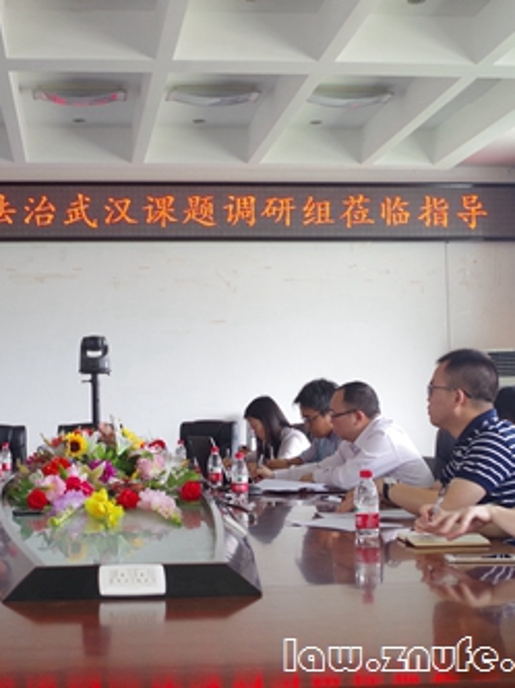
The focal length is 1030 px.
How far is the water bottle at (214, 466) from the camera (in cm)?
442.3
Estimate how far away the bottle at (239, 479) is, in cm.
380.3
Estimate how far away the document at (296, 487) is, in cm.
438.0
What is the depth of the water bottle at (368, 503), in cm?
282.0
